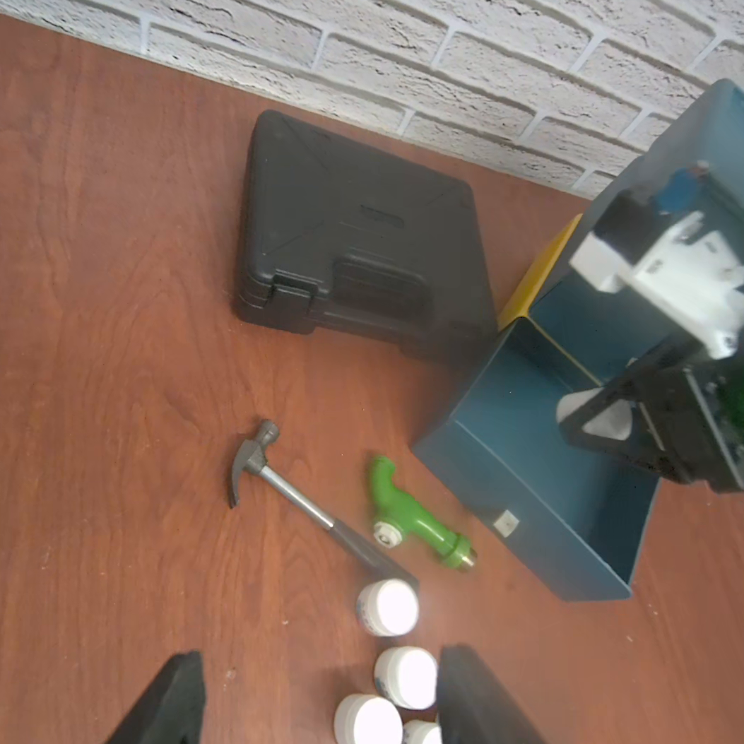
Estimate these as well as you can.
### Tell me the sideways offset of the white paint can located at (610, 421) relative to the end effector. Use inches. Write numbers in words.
eight inches right

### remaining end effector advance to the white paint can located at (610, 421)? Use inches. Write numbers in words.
eight inches

